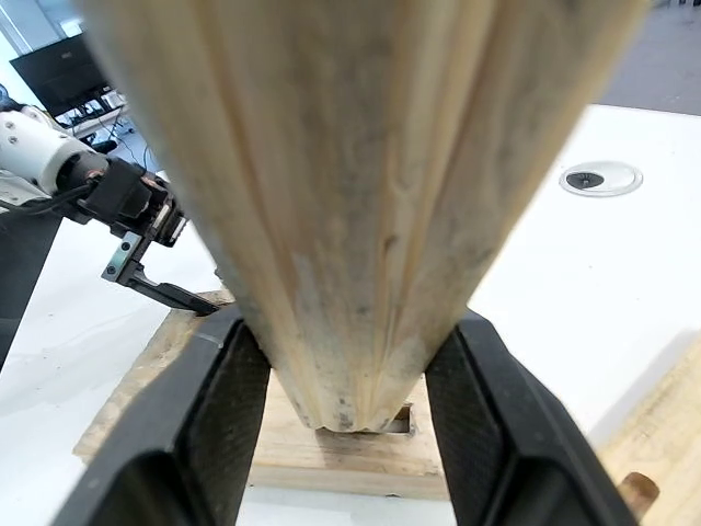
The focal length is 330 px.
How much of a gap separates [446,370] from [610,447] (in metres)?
0.120

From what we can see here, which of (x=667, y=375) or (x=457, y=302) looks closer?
(x=457, y=302)

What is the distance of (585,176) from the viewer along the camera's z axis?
11.43 inches

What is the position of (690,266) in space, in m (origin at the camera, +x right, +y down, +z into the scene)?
(0.208, -0.009, 0.200)

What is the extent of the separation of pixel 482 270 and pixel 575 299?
189mm

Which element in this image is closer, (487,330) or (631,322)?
(487,330)

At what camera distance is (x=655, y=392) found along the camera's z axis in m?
0.152

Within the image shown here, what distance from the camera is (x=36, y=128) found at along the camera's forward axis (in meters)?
0.241

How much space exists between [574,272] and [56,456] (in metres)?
0.377

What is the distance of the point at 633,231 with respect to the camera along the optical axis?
0.764 feet

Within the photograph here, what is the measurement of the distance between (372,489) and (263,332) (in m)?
0.119

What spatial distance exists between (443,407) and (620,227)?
0.249 metres

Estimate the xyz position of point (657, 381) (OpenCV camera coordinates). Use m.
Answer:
(0.149, 0.048, 0.160)

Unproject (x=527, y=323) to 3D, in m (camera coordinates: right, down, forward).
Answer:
(0.108, 0.026, 0.202)

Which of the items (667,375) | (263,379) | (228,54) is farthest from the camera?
(667,375)

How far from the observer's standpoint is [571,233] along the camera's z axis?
247mm

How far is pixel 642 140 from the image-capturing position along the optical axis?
0.998 ft

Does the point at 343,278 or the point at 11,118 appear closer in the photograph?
the point at 343,278

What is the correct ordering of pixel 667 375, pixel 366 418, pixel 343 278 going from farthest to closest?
pixel 667 375 → pixel 366 418 → pixel 343 278

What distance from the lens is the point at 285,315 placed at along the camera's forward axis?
63 mm

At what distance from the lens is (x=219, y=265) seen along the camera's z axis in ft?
0.184

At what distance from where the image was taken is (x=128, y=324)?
0.322 m

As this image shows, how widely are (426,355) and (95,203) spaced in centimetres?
24.1
